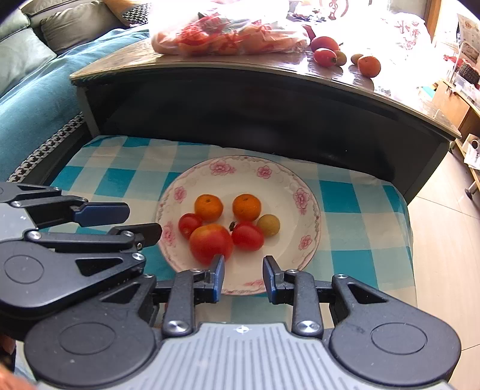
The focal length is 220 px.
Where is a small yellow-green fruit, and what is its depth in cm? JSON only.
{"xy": [268, 225], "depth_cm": 23.7}
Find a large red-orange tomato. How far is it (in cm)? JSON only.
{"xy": [210, 243], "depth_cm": 20.5}
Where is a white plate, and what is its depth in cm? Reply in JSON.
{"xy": [303, 228], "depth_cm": 24.4}
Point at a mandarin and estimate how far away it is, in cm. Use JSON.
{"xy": [369, 66], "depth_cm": 23.0}
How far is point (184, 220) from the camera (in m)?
0.234
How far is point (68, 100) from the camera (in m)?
0.305
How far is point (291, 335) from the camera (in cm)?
5.3
